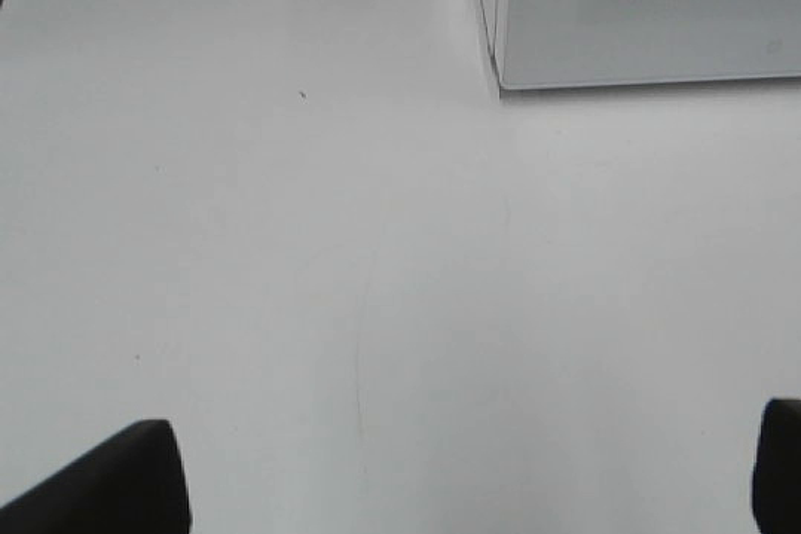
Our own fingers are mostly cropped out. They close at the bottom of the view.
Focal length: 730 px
Q1. Find the gripper displacement, left-right and up-down in the camera view, that aligns it with the white microwave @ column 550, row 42. Tell me briefly.
A1. Approximately 55 millimetres to the right and 72 millimetres up.

Q2. Looking down the gripper's axis, how far ahead of the tips is the white microwave? Tell me briefly.
A2. Approximately 400 millimetres.

